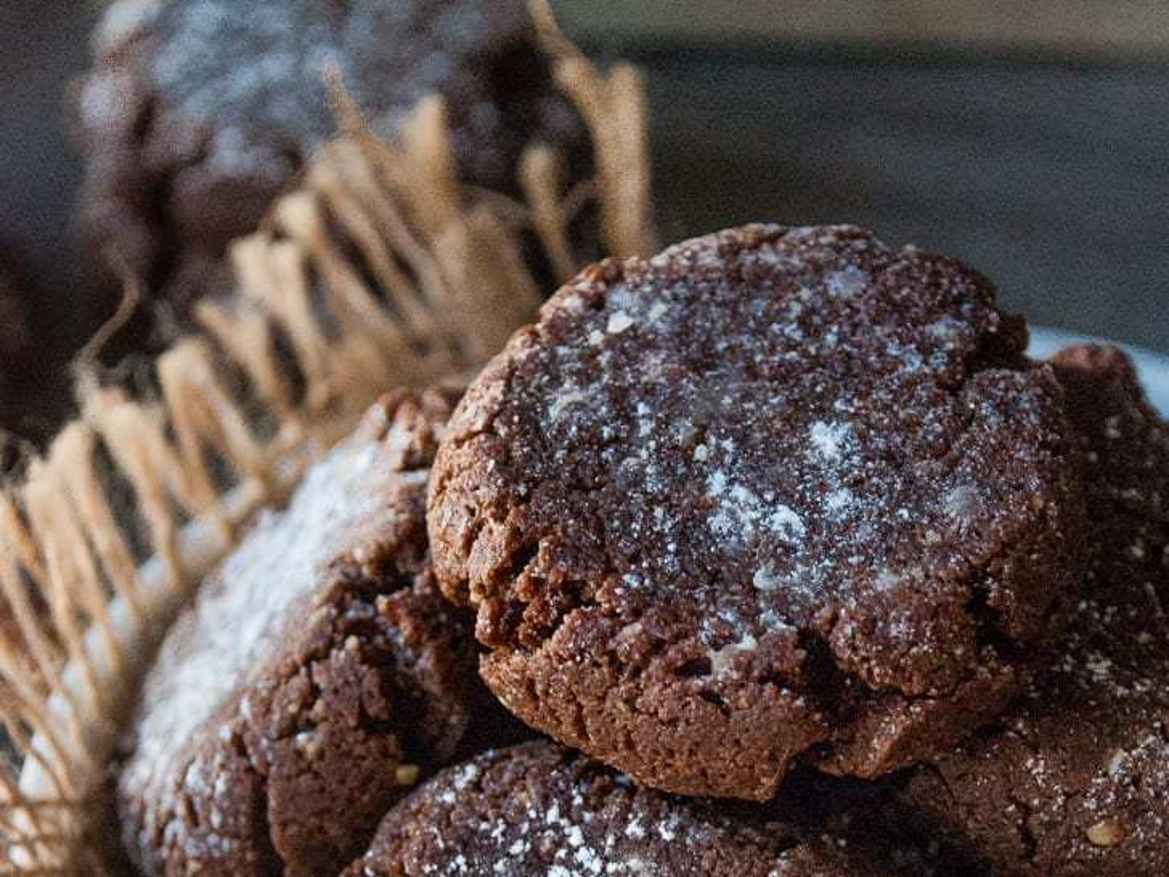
Q: For a 0.08 m opening, is the round cookie seen at (760, 508) narrow enough? Answer yes or no.
A: yes
Q: Estimate the distance from the camera to the round cookie seen at (760, 508). No need to be exact.
A: 0.29 m
